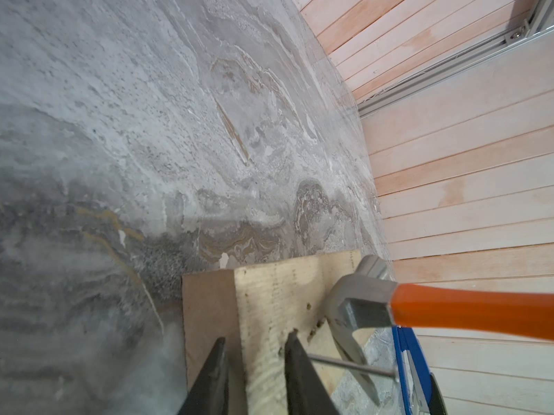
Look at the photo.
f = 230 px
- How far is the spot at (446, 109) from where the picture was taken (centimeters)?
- roughly 64.7 centimeters
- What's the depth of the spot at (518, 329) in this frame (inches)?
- roughly 3.9 inches
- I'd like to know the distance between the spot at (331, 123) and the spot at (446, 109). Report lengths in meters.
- roughly 0.421 meters
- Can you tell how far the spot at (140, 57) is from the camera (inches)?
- roughly 4.9 inches
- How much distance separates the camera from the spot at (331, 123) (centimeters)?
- roughly 42.0 centimeters
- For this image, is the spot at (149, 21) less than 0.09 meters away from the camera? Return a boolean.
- false
